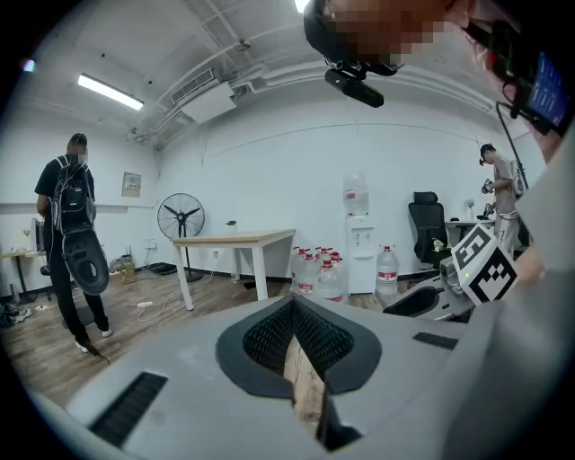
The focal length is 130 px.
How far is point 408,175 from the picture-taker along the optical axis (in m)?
1.310

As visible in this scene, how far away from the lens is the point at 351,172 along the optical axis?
1328 mm

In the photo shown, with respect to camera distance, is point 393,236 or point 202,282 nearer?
point 393,236

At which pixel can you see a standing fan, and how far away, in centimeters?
[180,217], 173.0 centimeters

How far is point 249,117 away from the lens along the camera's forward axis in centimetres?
179.0

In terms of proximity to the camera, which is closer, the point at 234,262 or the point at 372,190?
the point at 372,190

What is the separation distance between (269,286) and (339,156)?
1.876 metres

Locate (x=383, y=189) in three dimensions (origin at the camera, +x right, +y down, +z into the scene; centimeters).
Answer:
(110.5, -48.4, 140.6)

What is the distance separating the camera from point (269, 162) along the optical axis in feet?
5.690

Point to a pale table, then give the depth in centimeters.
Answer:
(234, 241), 80.7 centimeters

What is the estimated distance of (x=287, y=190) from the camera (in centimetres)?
169.1

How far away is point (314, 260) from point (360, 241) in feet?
1.745

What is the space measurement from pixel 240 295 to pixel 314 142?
6.977 ft

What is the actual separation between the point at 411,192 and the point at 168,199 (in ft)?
11.054

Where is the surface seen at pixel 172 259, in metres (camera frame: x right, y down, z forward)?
(-2.520, 0.639, 2.320)

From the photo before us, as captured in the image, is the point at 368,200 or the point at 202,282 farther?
the point at 202,282

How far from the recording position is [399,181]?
134.7cm

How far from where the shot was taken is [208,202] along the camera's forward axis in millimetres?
2011

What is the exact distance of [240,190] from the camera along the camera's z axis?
6.091 feet

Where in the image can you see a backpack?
(71, 216)
